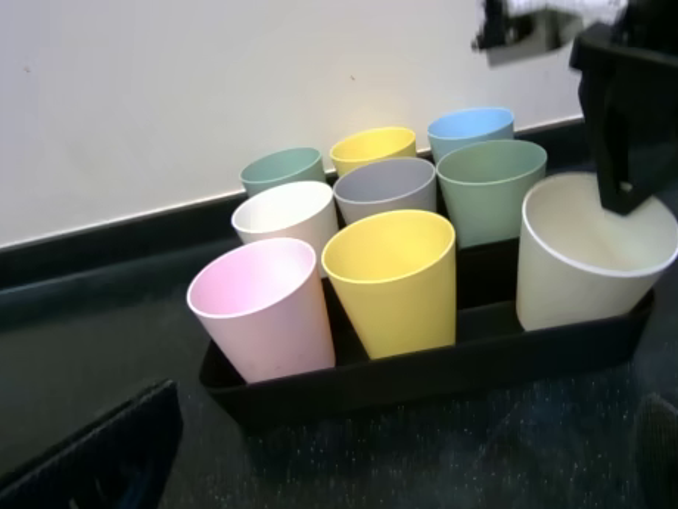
**To switch this shot from landscape to portrait, suppose you rotate it a quarter turn to the right, clockwise. Would the white cup located at column 596, row 253 then sit below or above the pink cup located at column 255, row 289? Answer in JSON.**
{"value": "below"}

**If this camera image were flipped horizontally twice, which side of the white cup located at column 596, row 253 would the yellow cup located at column 389, row 253 be on: left or right? Answer in JSON.**
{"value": "left"}

**Poking the yellow cup located at column 389, row 253 so it drifts toward the pink cup located at column 255, row 289: left or right side, as the camera sees it? Answer in JSON.**
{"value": "right"}

